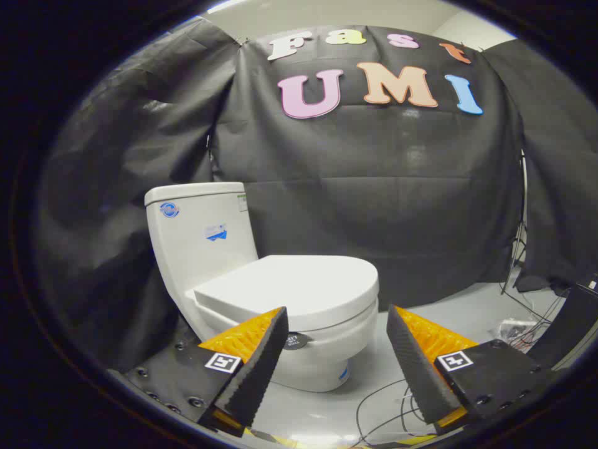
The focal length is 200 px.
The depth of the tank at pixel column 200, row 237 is 51.1 centimetres.
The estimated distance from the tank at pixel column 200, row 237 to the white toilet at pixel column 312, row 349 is 42.3 centimetres.
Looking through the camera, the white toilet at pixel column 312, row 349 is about 24.5 centimetres away.
